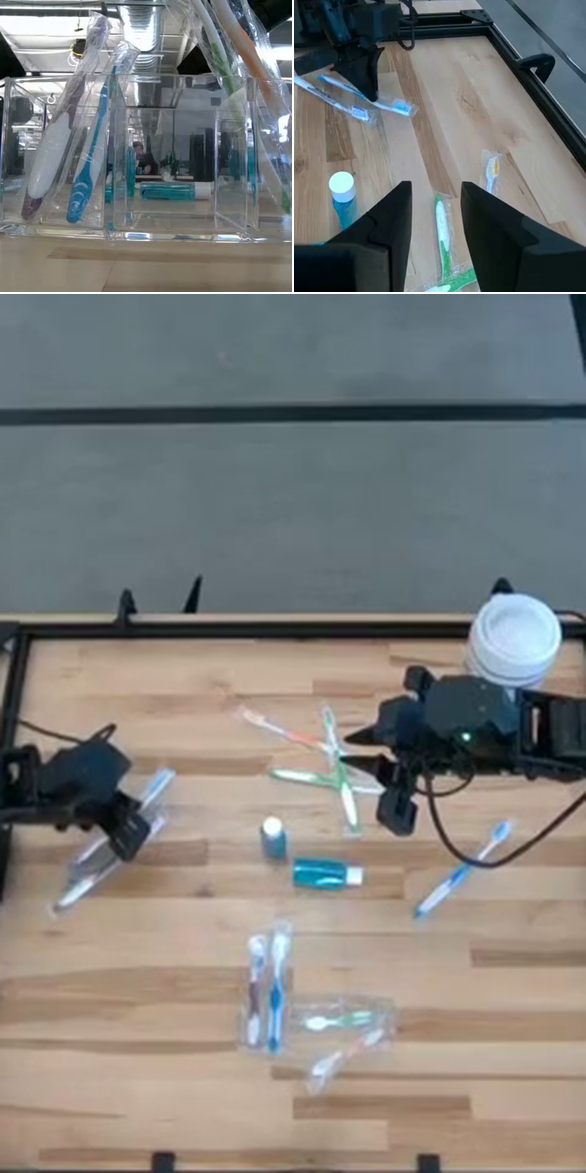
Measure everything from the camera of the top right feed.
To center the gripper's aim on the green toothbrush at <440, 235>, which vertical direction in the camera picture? Down.
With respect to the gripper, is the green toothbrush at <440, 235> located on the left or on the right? Right.
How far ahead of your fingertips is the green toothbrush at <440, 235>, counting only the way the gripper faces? 5.9 in.
